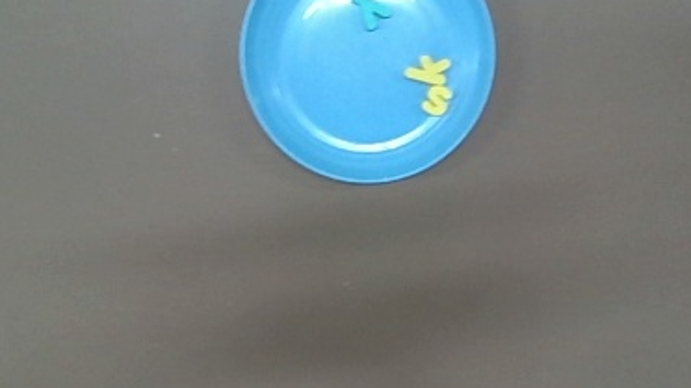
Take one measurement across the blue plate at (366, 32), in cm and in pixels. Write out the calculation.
Physical span ≈ 19.8 cm
Opposite edges: (240, 54), (495, 54)
Apparent span = 495 - 240 = 255 px
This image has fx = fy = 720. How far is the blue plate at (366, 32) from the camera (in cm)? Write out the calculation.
Depth = focal length * physical span / apparent span = 720 * 19.8 / 255 = 55.9 cm
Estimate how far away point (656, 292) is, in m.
0.639
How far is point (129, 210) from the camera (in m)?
0.607
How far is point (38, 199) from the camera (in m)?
0.603
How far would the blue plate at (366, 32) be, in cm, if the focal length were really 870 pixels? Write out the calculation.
Depth = focal length * physical span / apparent span = 870 * 19.8 / 255 = 67.6 cm
